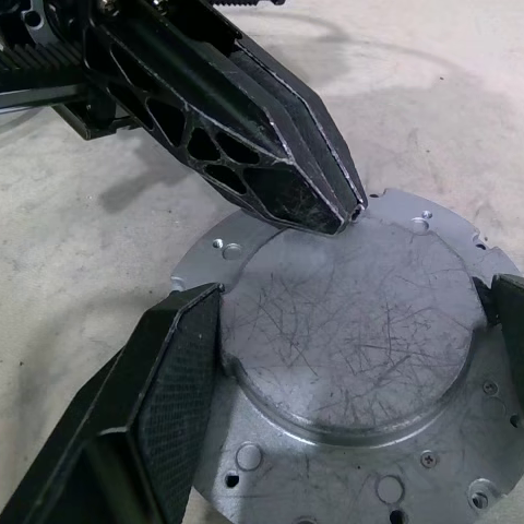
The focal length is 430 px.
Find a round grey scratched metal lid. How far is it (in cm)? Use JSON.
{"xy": [366, 404], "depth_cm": 8.2}
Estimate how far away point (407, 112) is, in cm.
19.4
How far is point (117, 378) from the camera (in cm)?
6.3
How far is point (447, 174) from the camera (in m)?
0.172
